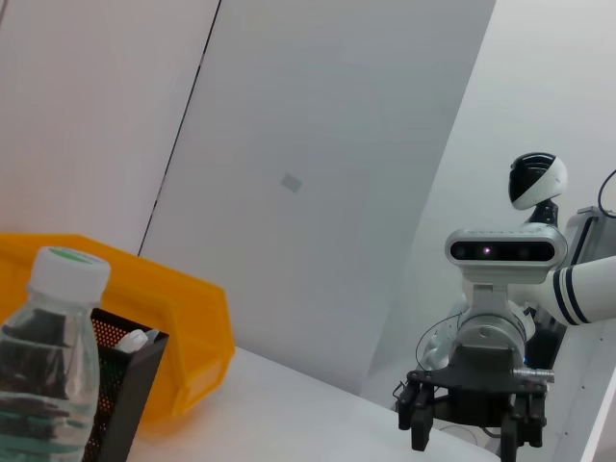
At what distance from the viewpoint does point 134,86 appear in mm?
760

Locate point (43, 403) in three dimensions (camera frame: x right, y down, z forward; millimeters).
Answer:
(-109, 72, 251)

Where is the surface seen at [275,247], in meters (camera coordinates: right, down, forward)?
(-0.040, 0.022, 0.908)

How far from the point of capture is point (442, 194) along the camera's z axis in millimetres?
2378

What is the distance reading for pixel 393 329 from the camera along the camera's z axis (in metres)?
2.43

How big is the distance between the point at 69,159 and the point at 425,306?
1925mm

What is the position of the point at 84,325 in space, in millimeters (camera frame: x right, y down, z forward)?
(-98, 42, 266)

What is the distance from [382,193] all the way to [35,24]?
0.52 meters

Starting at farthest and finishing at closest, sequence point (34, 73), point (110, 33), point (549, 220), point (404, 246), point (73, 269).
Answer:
point (549, 220)
point (404, 246)
point (110, 33)
point (34, 73)
point (73, 269)

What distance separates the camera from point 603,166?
2296 millimetres

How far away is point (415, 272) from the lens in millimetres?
2405

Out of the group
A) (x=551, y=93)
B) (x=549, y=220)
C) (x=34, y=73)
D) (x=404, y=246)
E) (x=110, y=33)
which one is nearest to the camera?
(x=34, y=73)

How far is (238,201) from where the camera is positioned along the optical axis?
916mm

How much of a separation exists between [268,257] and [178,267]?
145 mm

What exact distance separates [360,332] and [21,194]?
50.5 cm

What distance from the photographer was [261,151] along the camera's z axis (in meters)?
0.91

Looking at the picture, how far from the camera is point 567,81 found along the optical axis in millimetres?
2301

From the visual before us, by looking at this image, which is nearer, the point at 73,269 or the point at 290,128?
the point at 73,269

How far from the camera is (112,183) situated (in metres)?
0.79

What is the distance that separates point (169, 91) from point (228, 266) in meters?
0.28

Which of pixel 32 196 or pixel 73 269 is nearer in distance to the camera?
pixel 73 269

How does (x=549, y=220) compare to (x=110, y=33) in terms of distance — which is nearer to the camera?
(x=110, y=33)

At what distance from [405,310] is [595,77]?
45.91 inches
